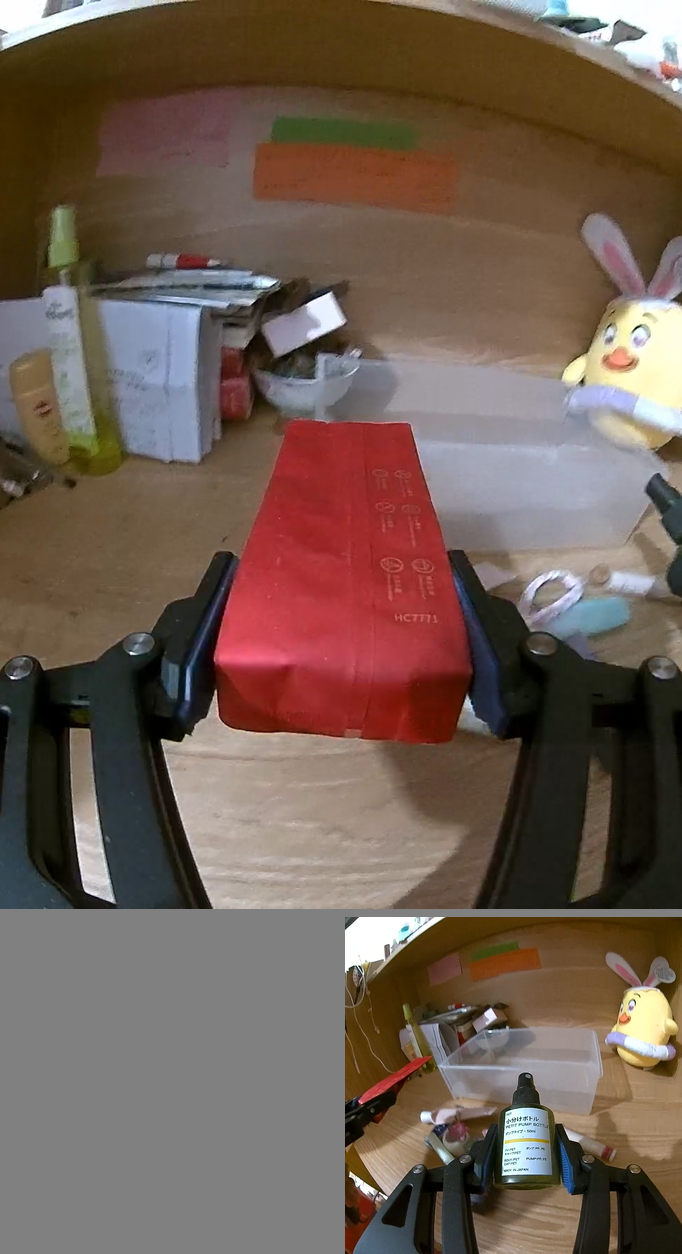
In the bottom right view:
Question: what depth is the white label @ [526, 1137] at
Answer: 86 millimetres

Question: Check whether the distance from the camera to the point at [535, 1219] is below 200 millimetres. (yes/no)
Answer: yes

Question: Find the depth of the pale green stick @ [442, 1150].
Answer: 189 millimetres

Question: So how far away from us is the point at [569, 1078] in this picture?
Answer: 185 millimetres

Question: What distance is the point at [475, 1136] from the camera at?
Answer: 224 millimetres

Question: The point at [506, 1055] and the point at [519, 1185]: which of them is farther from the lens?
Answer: the point at [506, 1055]

